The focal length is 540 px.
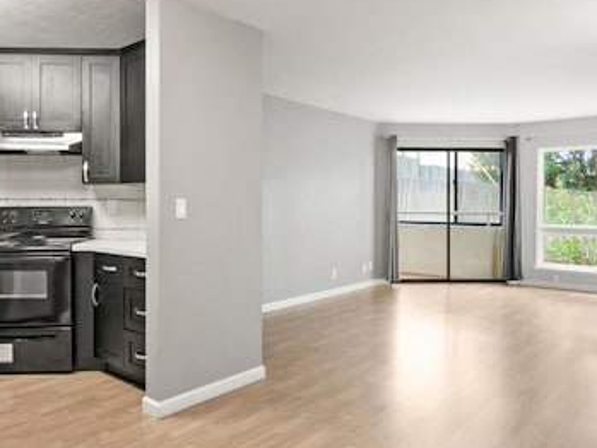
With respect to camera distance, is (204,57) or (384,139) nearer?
(204,57)

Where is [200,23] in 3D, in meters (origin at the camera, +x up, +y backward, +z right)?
(1.26, -3.29, -0.62)

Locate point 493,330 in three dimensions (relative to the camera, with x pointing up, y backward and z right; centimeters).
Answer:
(-105, -565, 189)

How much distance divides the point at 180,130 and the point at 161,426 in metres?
1.71

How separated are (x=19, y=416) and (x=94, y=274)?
1.13 m

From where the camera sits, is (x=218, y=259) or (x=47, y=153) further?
(x=47, y=153)

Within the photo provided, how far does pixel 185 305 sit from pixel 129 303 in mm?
598

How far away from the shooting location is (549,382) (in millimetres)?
4111

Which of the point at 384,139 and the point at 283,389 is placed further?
the point at 384,139

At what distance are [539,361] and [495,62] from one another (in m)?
2.56

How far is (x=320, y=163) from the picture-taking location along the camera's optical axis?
23.8 ft

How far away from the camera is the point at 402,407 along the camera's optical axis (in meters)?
3.50

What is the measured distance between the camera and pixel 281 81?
5577 mm

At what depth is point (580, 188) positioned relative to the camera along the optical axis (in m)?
8.40

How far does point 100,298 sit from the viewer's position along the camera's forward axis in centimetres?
382

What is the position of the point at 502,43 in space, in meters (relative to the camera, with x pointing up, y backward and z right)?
(1.41, -4.37, 1.56)

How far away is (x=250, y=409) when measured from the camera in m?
3.32

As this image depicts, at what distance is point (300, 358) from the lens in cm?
448

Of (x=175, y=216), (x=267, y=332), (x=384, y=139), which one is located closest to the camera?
(x=175, y=216)

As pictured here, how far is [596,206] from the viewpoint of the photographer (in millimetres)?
8255

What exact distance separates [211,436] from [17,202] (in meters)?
2.87

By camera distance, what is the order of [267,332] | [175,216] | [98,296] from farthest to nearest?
[267,332] > [98,296] > [175,216]

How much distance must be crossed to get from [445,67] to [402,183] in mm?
3825
